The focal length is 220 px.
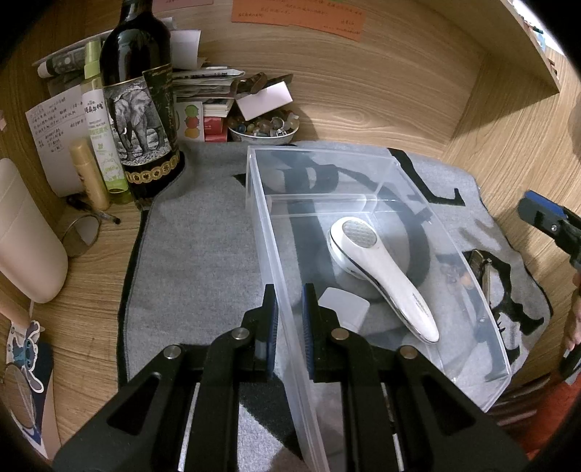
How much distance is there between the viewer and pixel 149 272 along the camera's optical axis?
17.5 centimetres

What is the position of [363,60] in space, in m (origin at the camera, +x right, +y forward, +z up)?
(0.124, 0.281, 0.299)

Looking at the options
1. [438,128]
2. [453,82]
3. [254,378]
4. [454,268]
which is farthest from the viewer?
[438,128]

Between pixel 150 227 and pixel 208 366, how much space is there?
0.604 ft

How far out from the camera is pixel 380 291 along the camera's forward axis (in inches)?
7.08

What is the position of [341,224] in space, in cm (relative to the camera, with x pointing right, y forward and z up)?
(4.4, 19.5, 0.9)

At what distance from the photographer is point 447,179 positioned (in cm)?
37.1

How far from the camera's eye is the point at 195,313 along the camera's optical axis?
16.1 cm

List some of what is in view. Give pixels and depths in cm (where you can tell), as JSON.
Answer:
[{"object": "white handheld fabric shaver", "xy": [381, 272], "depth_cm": 17.9}, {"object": "dark wine bottle", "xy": [142, 109], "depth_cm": 13.5}, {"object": "grey mat", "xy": [196, 261], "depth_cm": 19.0}, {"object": "clear plastic bin", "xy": [472, 349]}]

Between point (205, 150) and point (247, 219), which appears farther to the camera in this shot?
point (205, 150)

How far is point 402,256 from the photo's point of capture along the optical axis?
22.8 centimetres

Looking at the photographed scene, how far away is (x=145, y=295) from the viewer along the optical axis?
16.1 cm

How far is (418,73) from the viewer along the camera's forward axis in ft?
0.968

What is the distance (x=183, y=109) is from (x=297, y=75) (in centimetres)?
19.6

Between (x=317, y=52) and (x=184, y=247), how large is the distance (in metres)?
0.343

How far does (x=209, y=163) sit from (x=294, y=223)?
131 millimetres

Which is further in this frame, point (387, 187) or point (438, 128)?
point (438, 128)

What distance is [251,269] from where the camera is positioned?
0.641 ft
